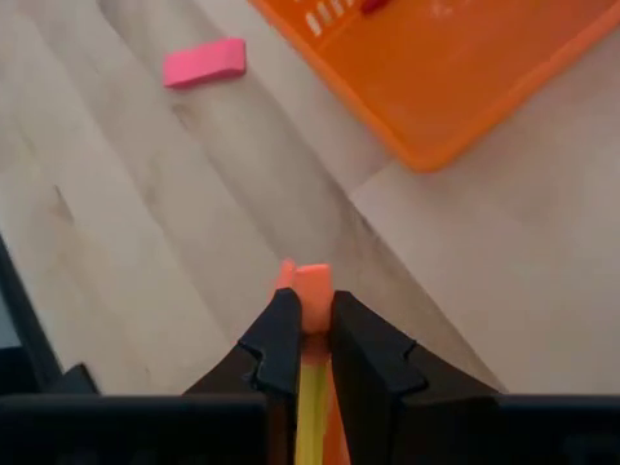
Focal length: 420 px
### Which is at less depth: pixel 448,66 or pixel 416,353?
Pixel 416,353.

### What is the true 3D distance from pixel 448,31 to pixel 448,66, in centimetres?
1.7 cm.

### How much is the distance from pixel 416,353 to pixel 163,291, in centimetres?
18.4 cm.

